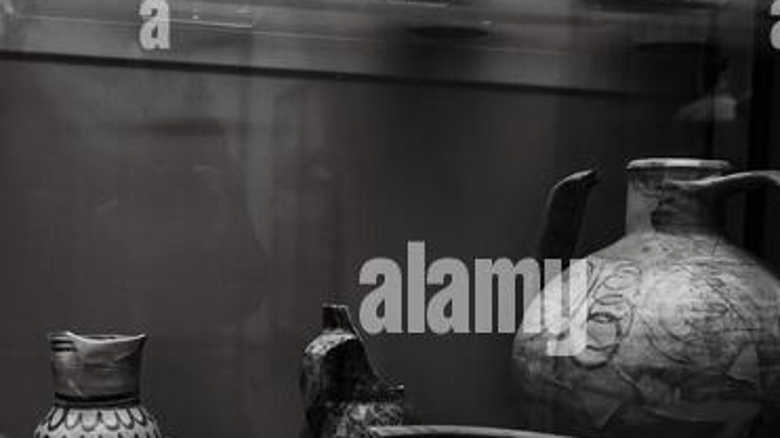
How far does the decorated painted jug at (686,359) lie from the point of view of this shot? approximately 1.86m
How much length does the amphora neck have? approximately 0.11m
